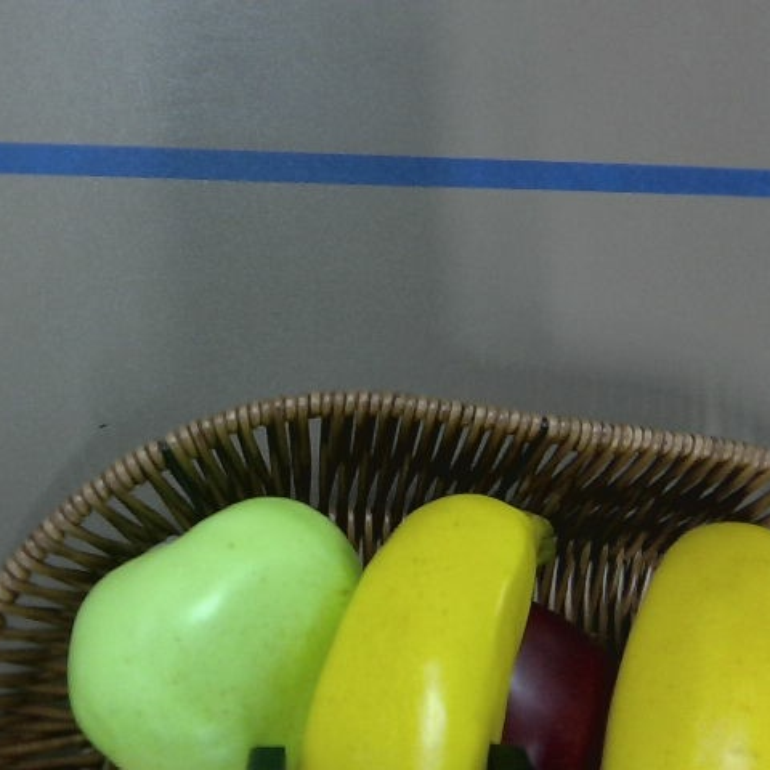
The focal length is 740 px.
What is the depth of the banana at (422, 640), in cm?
15.2
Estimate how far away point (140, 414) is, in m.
0.233
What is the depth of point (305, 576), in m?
0.167
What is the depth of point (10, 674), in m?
0.196
